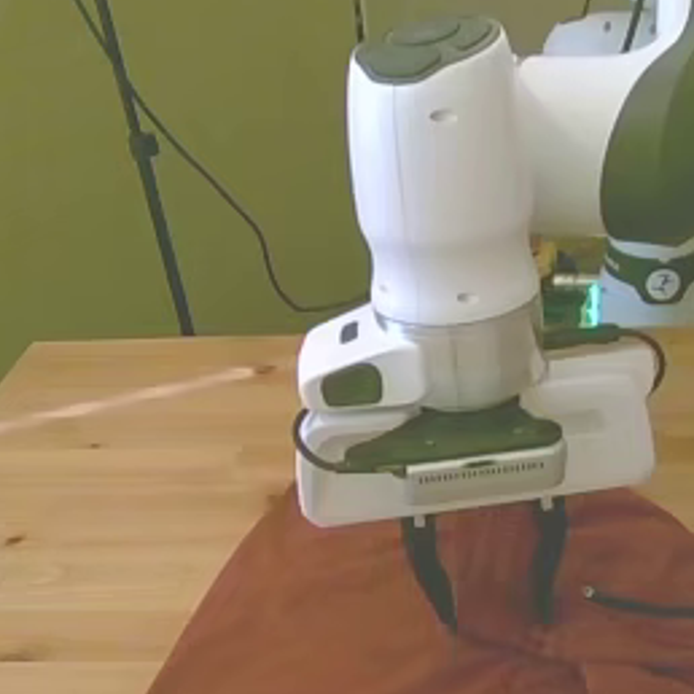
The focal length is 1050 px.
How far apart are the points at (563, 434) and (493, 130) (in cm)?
17.7
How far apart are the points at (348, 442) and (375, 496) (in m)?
0.04
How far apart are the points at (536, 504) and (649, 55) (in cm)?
25.2
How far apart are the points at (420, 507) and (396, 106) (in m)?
0.23
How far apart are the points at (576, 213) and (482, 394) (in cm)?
10.8
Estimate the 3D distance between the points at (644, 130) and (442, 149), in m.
0.11
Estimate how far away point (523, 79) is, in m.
0.55
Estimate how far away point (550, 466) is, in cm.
58.7
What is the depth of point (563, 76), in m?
0.54
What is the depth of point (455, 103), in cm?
46.6
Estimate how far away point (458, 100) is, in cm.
46.6
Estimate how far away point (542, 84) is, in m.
0.54
